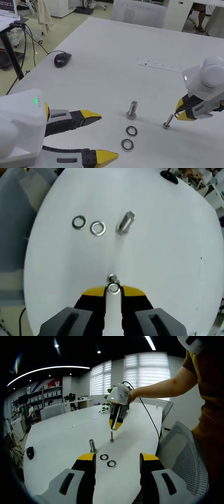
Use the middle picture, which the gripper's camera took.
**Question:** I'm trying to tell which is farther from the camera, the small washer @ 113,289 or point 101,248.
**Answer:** point 101,248

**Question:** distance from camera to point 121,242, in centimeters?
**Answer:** 21.3 cm

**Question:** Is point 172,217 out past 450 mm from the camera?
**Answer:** no

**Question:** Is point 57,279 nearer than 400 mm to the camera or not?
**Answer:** yes

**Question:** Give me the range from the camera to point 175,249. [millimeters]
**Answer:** 237 mm

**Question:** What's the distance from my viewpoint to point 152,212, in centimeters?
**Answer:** 24.2 cm

